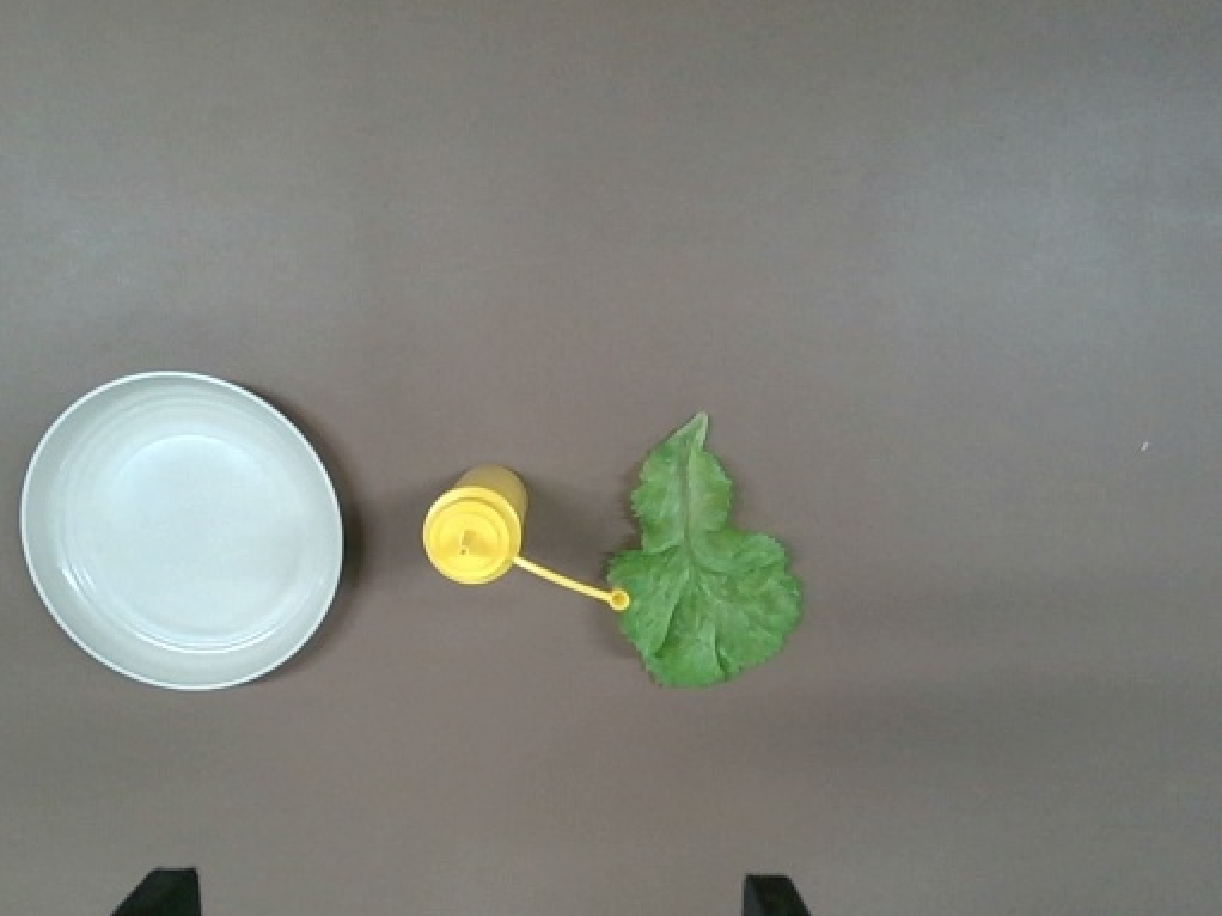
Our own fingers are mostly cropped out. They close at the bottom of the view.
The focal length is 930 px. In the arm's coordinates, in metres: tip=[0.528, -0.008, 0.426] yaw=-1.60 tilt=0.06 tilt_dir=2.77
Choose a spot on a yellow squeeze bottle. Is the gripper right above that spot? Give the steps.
Yellow squeeze bottle: at (474, 522)
Spot straight below the gripper: (531, 539)
Error right in the image ≈ -0.023 m
Error up in the image ≈ 0.032 m
Image right, in the arm's axes = (cos(yaw), sin(yaw)) = (cos(-1.60), sin(-1.60)) = (-0.029, -1.000)
Image up, in the arm's axes = (-sin(yaw), cos(yaw)) = (1.000, -0.029)
Move = error right × image right + error up × image up = -0.023 × (-0.029, -1.000) + 0.032 × (1.000, -0.029) = (0.033, 0.022) m
New position = tip + move = (0.528, -0.008) + (0.033, 0.022) = (0.561, 0.014) m
Distance to move = √(0.033² + 0.022²) = 0.040 m
Lined up (within 0.02 m)? 0.040 ≥ 0.02, so no
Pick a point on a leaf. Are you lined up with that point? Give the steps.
Leaf: at (713, 587)
Spot straight below the gripper: (531, 539)
Error right in the image ≈ 0.113 m
Error up in the image ≈ -0.029 m
Image right, in the arm's axes = (cos(yaw), sin(yaw)) = (cos(-1.60), sin(-1.60)) = (-0.029, -1.000)
Image up, in the arm's axes = (-sin(yaw), cos(yaw)) = (1.000, -0.029)
Move = error right × image right + error up × image up = 0.113 × (-0.029, -1.000) + (-0.029) × (1.000, -0.029) = (-0.032, -0.112) m
New position = tip + move = (0.528, -0.008) + (-0.032, -0.112) = (0.496, -0.120) m
Distance to move = √((-0.032)² + (-0.112)²) = 0.116 m
Lined up (within 0.02 m)? 0.116 ≥ 0.02, so no
